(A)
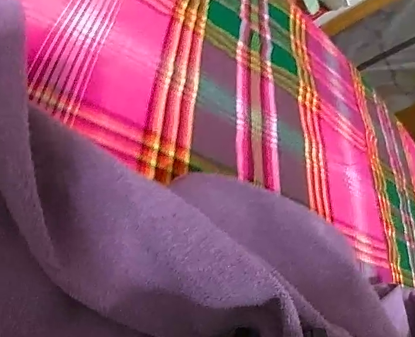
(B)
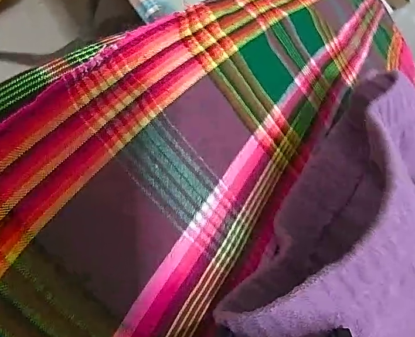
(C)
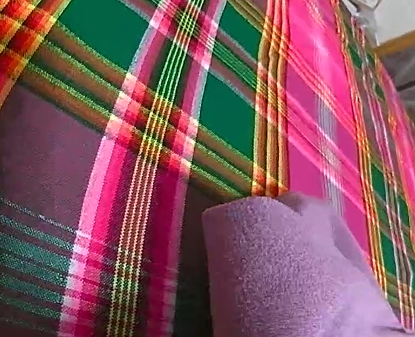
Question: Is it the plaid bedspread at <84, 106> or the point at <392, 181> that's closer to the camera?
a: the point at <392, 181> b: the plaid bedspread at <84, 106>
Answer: b: the plaid bedspread at <84, 106>

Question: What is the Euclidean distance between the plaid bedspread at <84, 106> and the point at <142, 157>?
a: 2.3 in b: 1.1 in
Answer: b: 1.1 in

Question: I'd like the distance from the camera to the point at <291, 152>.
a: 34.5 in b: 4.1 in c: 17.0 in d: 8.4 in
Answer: d: 8.4 in

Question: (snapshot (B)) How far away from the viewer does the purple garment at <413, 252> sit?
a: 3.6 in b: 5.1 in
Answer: b: 5.1 in

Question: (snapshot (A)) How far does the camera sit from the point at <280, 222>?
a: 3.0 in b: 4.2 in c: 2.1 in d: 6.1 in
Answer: d: 6.1 in

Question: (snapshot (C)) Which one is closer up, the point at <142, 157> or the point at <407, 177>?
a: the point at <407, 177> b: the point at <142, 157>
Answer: b: the point at <142, 157>

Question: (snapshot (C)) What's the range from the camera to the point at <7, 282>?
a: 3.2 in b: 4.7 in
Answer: a: 3.2 in

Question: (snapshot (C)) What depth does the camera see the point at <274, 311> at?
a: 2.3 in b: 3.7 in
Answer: b: 3.7 in

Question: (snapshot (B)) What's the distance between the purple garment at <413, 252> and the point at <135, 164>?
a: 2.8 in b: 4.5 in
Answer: b: 4.5 in

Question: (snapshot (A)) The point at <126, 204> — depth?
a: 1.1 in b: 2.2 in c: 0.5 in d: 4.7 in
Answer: d: 4.7 in

